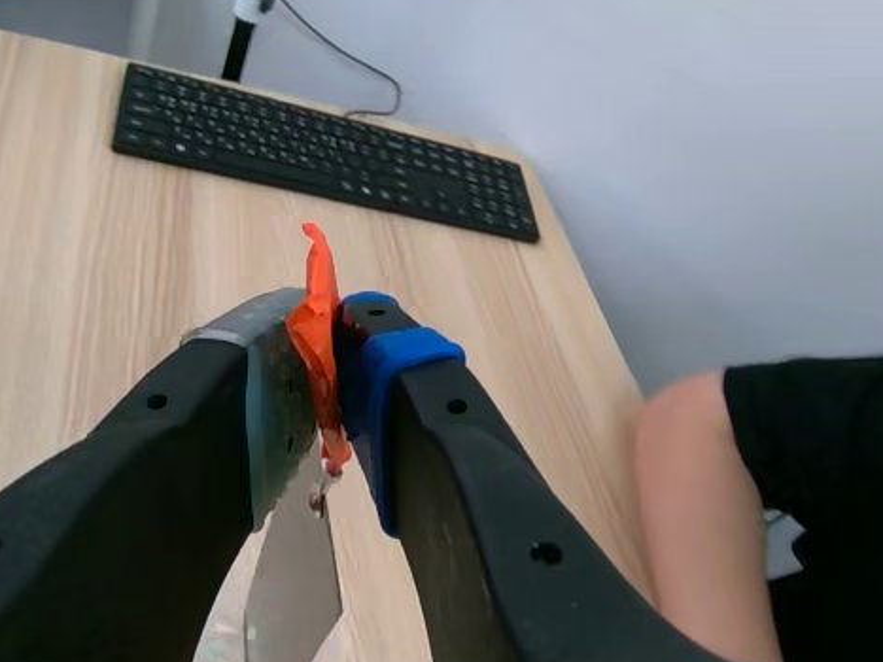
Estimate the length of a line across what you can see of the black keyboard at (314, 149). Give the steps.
True size ≈ 40.9 cm
Endpoints: (120, 107), (528, 197)
Apparent size = √((528 - 120)² + (197 - 107)²) = 418 px
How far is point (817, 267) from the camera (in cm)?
76.8
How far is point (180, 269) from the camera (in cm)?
55.3
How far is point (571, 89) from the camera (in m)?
0.803
